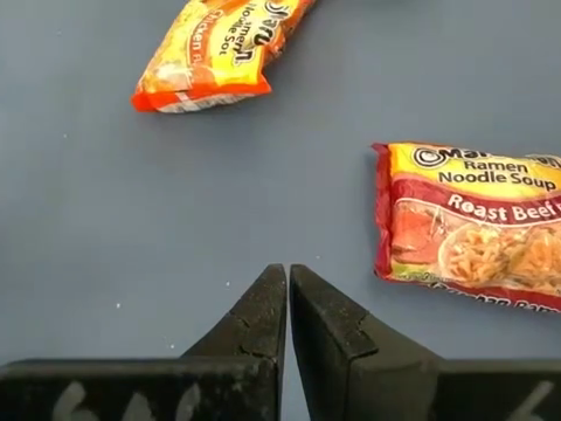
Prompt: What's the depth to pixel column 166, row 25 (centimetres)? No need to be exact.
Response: 35

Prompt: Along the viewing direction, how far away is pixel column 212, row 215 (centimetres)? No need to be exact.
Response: 27

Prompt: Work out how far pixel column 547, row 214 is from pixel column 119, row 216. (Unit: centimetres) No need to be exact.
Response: 27

